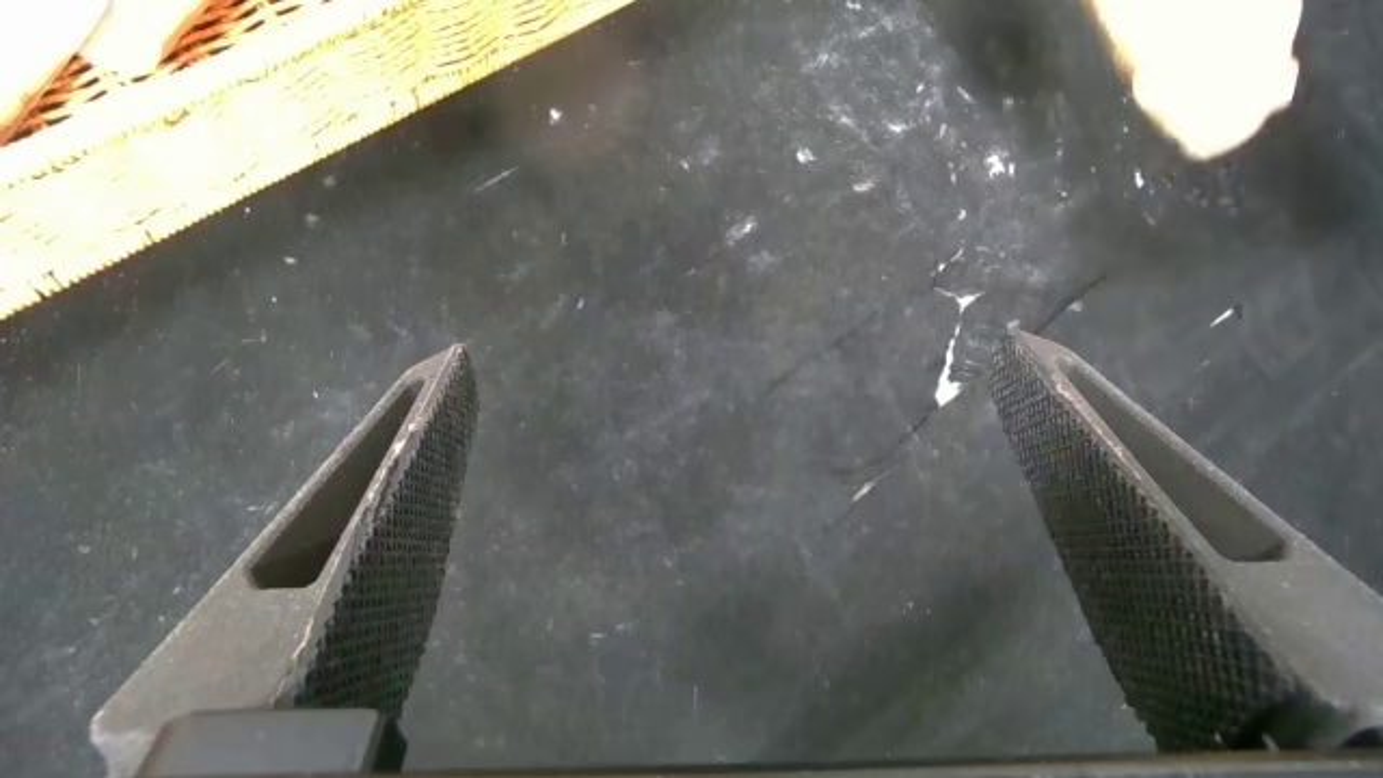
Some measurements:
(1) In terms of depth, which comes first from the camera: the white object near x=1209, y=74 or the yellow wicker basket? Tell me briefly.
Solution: Pretty sure it's the yellow wicker basket.
